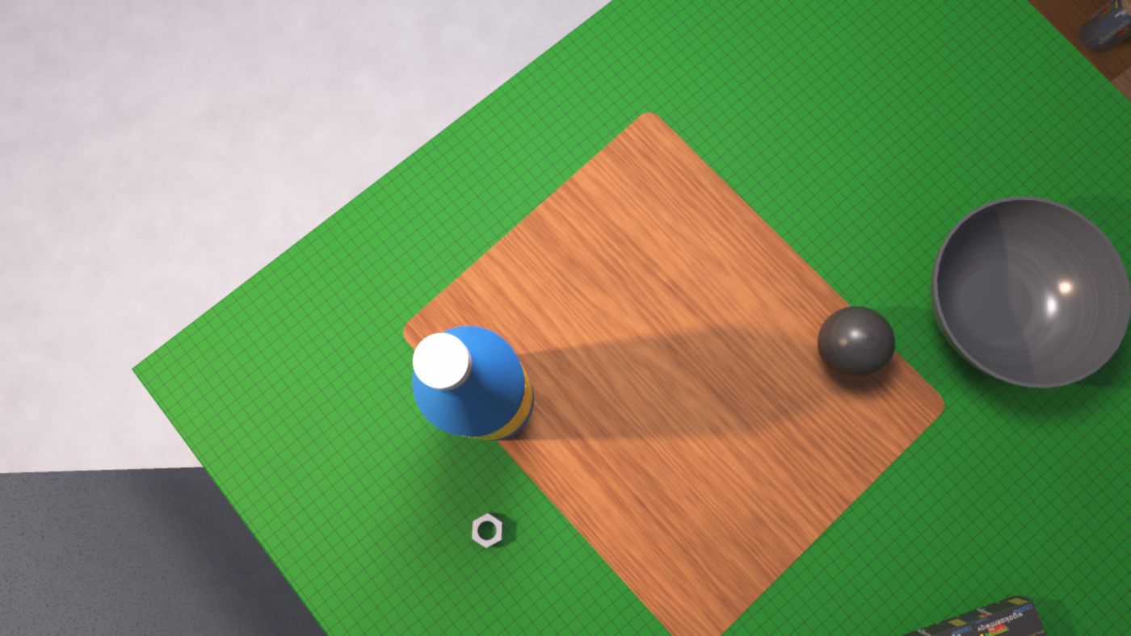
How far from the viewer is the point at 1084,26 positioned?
150.8 cm

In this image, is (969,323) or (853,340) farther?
(969,323)

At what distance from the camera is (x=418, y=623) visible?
698 mm

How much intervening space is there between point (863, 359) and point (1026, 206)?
0.208 meters

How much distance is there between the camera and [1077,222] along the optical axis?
0.698 meters

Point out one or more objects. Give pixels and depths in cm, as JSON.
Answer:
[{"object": "nut", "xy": [480, 537], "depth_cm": 69.7}, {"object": "bottle", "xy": [472, 384], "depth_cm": 47.6}]

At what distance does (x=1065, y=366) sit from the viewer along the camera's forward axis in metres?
0.696

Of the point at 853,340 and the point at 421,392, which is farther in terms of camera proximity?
the point at 853,340

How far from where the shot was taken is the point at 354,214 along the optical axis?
0.763 metres

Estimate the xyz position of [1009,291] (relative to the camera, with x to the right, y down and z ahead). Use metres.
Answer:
(0.415, -0.025, 0.742)

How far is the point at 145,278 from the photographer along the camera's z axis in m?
1.466

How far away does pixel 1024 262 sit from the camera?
2.436 ft

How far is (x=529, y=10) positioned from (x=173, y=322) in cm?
89.5

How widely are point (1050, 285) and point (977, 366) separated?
0.140 metres

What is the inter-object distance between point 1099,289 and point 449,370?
0.605 m

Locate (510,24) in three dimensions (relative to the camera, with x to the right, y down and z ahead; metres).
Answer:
(-0.106, -0.573, 1.550)

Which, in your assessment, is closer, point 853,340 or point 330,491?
point 853,340

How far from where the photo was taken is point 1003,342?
28.87 inches
